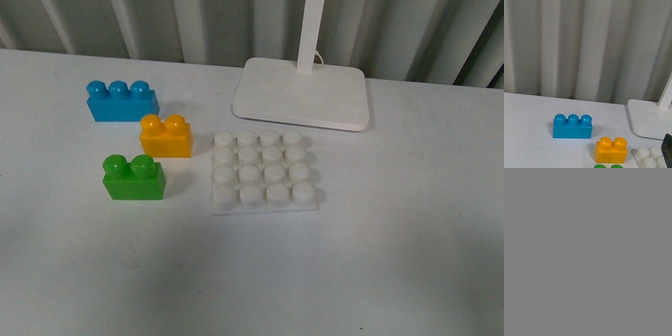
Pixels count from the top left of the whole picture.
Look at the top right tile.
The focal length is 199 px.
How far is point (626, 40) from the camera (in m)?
0.63
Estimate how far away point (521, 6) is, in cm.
58.6
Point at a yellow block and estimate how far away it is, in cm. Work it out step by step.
Pixel: (612, 150)
Edge pixels: (594, 150), (627, 150)
Apparent size = 627 - 594 = 33 px
Physical size ≈ 6.9 cm
Distance from the camera = focal length × physical size / apparent size = 199 × 6.9 / 33 = 41.6 cm
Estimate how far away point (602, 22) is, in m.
0.57
